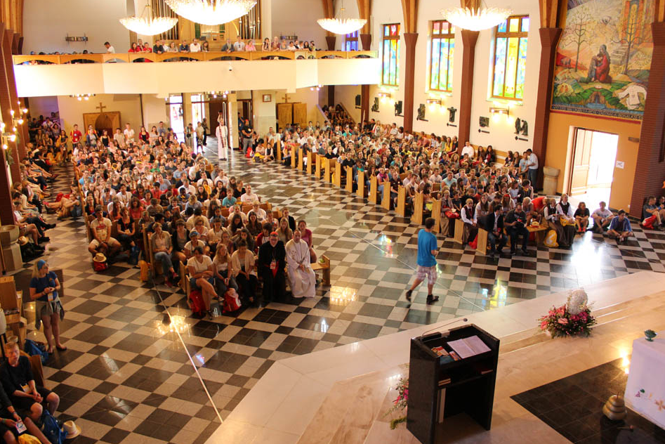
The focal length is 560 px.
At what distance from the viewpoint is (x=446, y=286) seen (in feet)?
32.3

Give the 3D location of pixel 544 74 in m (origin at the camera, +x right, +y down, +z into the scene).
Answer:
(6.14, -4.28, 16.09)

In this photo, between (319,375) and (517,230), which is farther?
(517,230)

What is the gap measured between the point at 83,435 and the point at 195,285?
2.99 metres

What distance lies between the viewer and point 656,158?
1348 centimetres

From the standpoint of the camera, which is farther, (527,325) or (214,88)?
(214,88)

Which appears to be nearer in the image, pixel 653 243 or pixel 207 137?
pixel 653 243

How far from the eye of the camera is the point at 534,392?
5.96 meters

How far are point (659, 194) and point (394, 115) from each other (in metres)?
12.1

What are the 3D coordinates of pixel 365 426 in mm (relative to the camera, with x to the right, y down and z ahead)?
(333, 2060, 5624)

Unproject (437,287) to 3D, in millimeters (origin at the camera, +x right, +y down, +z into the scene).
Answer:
(1860, 1159, 9823)

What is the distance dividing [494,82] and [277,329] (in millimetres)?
13445

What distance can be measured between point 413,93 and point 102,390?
59.9ft

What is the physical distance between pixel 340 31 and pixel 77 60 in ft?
31.5

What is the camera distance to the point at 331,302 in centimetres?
926

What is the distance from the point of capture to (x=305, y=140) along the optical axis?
1976cm

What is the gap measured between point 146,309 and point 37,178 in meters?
9.49

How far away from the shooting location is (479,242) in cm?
1154

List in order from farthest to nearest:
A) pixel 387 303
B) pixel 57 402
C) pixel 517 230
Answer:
pixel 517 230, pixel 387 303, pixel 57 402

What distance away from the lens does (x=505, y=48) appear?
58.5 feet

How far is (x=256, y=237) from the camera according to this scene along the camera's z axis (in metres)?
10.2

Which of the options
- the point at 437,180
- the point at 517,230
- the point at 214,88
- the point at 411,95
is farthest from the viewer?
the point at 411,95

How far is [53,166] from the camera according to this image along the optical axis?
67.8 feet
